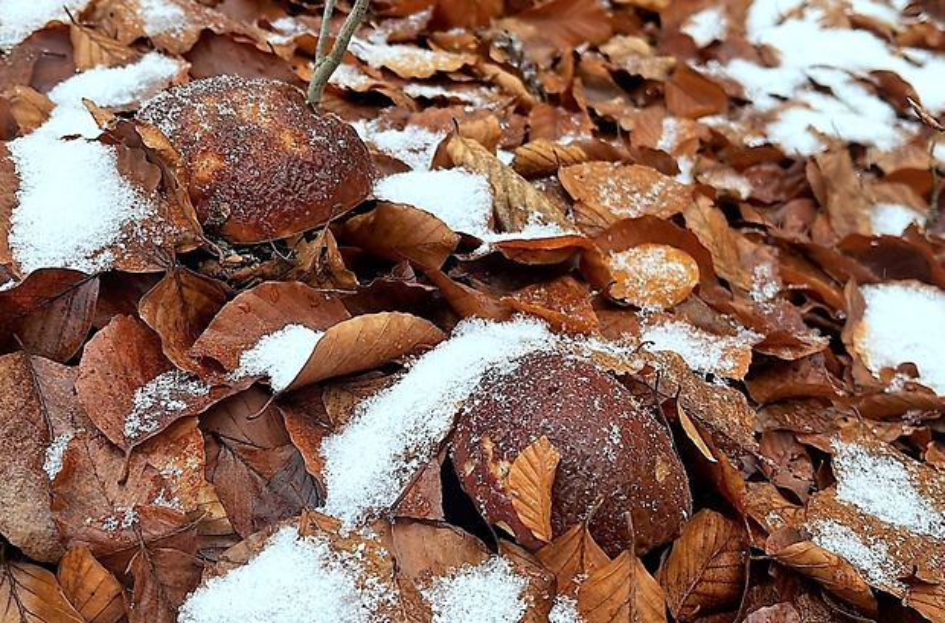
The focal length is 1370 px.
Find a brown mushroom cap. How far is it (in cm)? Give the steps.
Location: (261, 156)
Endpoints: (145, 107), (361, 198)
Size in pixels = √((361 − 145)² + (198 − 107)²) = 234 px
True size ≈ 9.9 cm
Distance = focal length × true size / size in pixels = 1370 × 9.9 / 234 = 58.0 cm
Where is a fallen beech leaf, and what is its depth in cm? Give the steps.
Location: (366, 345)
Endpoints: (287, 387), (432, 323)
Size in pixels = √((432 − 287)² + (387 − 323)²) = 158 px
True size ≈ 6.3 cm
Distance = focal length × true size / size in pixels = 1370 × 6.3 / 158 = 54.6 cm
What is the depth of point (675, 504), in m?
0.526
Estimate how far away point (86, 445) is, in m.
0.518
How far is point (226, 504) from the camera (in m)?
0.522
